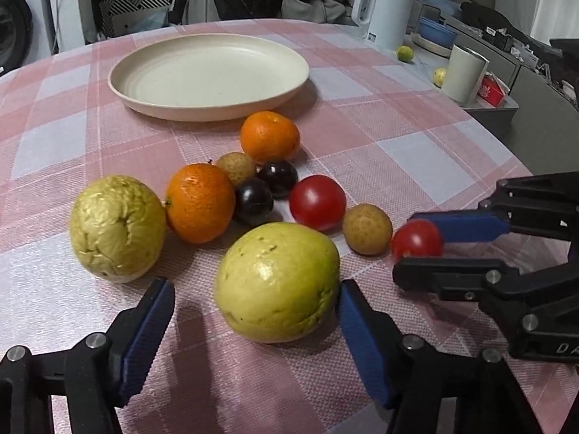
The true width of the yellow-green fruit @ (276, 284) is 46mm.
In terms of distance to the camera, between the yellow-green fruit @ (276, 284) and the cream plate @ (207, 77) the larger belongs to the cream plate.
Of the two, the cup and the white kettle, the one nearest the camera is the cup.
